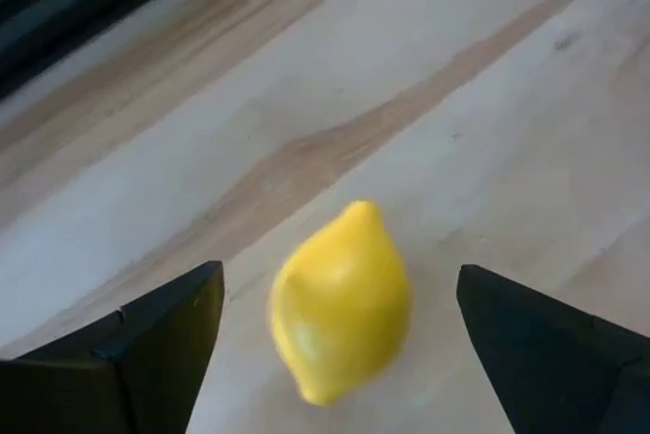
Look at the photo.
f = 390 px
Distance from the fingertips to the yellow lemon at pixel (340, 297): 0.4 cm.
